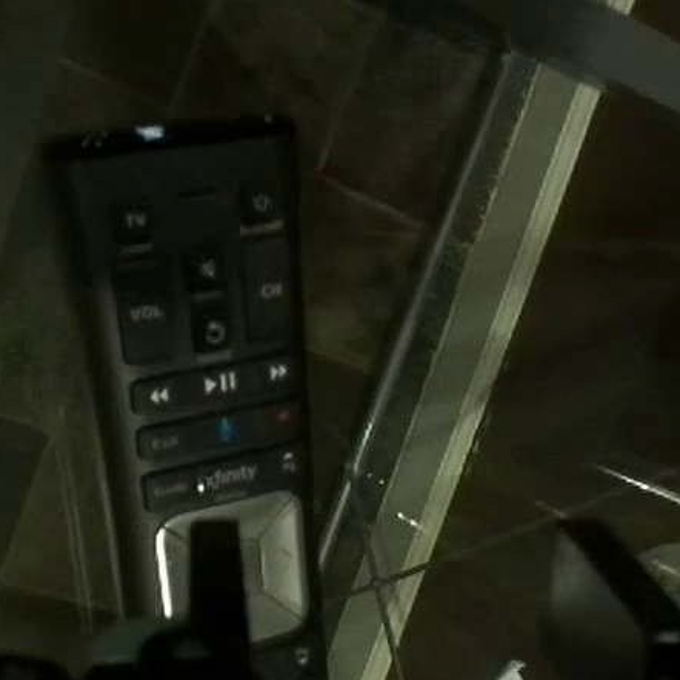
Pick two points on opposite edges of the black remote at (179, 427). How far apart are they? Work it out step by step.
Physical size ≈ 4.3 cm
Edges: (102, 432), (304, 420)
Size in the image = sqrt((304 - 102)^2 + (432 - 420)^2) = 202 px
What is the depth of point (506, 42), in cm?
28.3
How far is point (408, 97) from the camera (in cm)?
101.0
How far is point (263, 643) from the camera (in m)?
0.251
